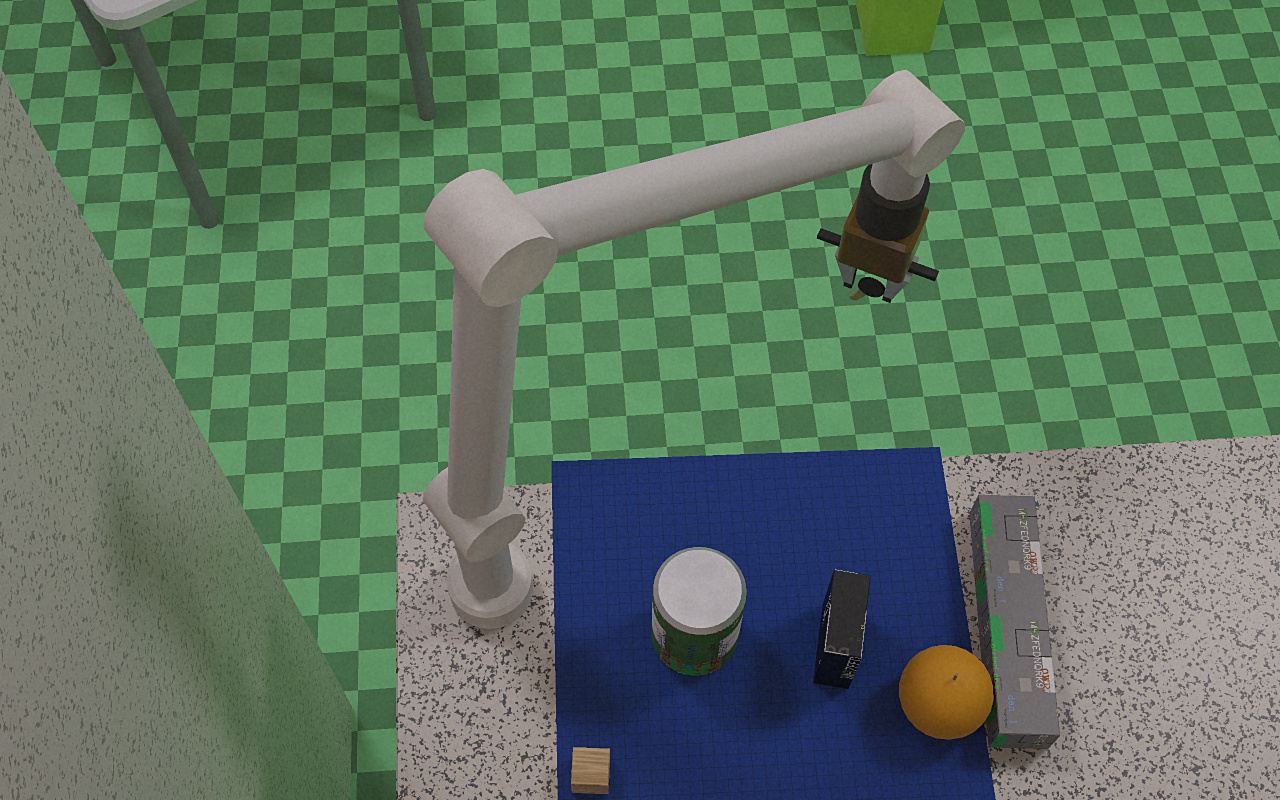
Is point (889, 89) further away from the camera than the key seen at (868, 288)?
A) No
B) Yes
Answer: A) No
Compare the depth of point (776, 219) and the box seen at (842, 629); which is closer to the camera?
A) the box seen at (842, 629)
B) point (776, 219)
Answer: A) the box seen at (842, 629)
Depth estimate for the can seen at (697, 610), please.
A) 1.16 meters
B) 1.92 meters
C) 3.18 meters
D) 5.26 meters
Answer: A) 1.16 meters
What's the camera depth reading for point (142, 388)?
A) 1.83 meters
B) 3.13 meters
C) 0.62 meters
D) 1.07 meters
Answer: D) 1.07 meters
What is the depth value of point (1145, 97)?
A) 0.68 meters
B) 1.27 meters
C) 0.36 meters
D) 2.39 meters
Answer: D) 2.39 meters
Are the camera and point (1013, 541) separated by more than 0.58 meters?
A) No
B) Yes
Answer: B) Yes
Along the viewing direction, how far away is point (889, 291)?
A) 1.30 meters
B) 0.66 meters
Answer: A) 1.30 meters
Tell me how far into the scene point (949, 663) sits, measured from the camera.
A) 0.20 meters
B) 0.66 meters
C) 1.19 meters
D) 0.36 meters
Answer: C) 1.19 meters
